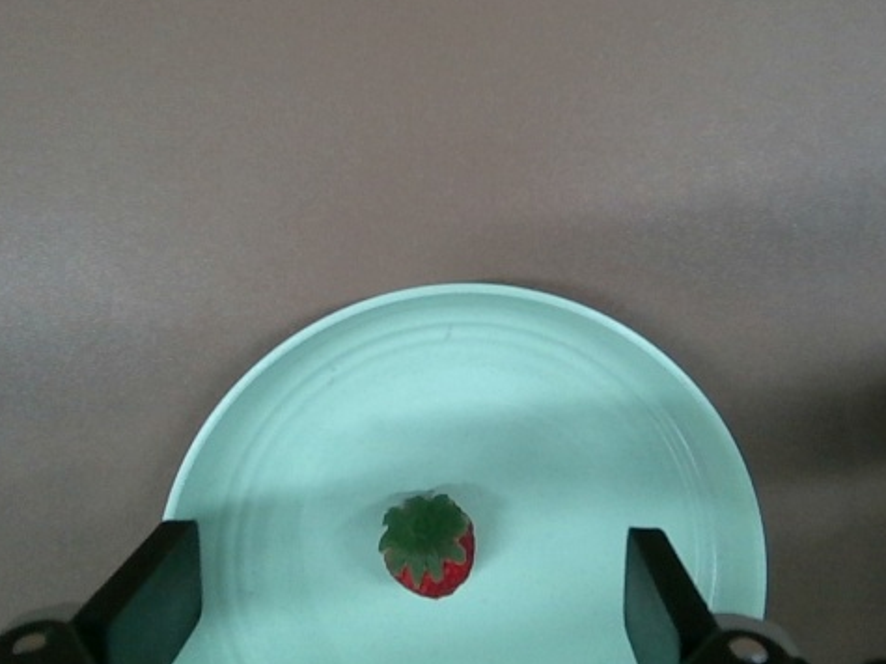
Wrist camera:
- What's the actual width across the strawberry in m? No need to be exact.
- 0.03 m
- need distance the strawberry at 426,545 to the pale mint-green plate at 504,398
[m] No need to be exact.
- 0.06 m
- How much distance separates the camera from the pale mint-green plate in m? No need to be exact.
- 0.25 m
